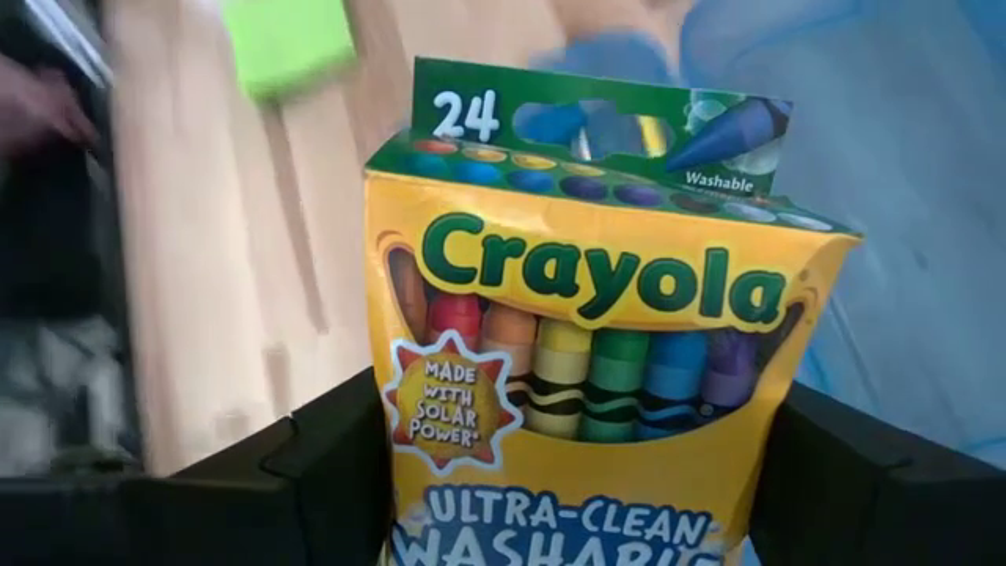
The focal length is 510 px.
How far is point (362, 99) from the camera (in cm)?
31.3
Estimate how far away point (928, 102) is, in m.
0.21
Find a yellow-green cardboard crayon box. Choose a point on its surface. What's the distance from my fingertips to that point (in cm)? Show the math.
Where the fingertips would meet: pixel (558, 371), depth ≈ 10.9 cm
Yellow-green cardboard crayon box: pixel (557, 261), depth ≈ 6.8 cm
Ahead = object depth − fingertip depth = 6.8 − 10.9 = -4.1 cm
Right of the fingertips ≈ -0.4 cm
Down from the fingertips ≈ -2.2 cm
Distance = √(ahead² + right² + down²) = √((-4.1)² + (-0.4)² + (-2.2)²) = 4.7 cm
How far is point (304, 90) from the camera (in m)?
0.33
